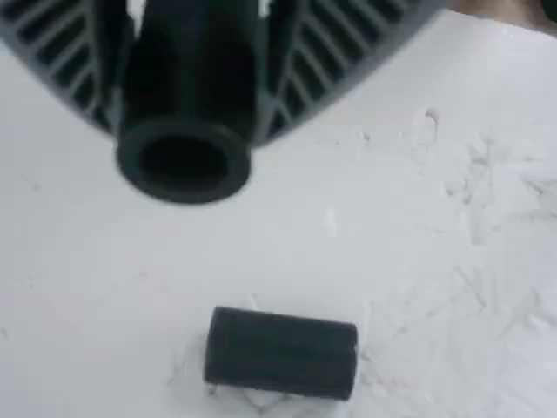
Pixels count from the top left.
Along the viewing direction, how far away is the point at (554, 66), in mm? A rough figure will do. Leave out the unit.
191
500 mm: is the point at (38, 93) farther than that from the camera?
nope
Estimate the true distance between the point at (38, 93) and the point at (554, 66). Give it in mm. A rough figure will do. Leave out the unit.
252
